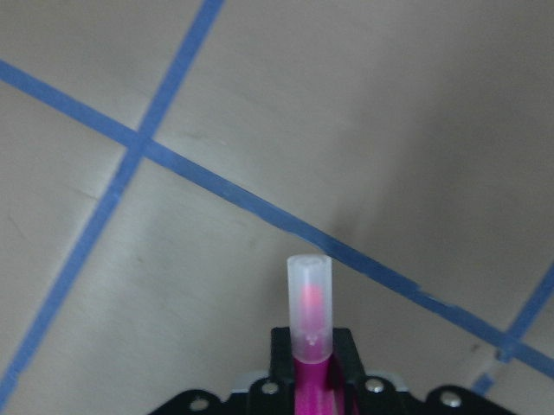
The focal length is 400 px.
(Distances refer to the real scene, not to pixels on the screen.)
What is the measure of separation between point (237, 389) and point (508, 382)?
7.94 inches

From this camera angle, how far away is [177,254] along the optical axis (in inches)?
9.13

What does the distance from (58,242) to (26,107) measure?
0.078 metres

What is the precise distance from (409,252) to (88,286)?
7.36 inches

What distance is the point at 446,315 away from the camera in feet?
0.773

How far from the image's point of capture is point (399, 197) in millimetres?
229

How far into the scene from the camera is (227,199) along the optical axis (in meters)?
0.227

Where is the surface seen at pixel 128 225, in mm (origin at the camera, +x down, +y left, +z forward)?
(9, 86, 230)

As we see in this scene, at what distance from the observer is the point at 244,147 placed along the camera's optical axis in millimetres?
226

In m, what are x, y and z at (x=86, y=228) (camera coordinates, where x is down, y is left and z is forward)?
(0.011, 0.110, 0.229)

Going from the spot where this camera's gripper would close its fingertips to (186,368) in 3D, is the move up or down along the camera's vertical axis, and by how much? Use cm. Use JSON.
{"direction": "down", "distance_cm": 3.8}

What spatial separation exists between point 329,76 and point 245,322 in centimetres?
14.9

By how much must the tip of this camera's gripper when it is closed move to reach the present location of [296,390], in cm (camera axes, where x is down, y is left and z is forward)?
(-0.7, 0.8, -5.0)

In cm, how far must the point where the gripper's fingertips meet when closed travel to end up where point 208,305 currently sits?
9.2

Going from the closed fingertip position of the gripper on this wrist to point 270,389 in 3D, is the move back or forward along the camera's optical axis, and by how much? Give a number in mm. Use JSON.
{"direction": "back", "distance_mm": 47}

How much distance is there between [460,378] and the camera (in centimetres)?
24.0

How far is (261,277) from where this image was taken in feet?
0.766

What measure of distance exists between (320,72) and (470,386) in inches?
8.08

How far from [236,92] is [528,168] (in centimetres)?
17.0

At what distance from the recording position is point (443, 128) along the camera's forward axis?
8.85 inches

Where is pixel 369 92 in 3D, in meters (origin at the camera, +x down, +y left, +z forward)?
(-0.065, -0.050, 0.223)

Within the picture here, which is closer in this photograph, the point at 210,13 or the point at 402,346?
the point at 210,13

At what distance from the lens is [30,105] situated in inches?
8.78
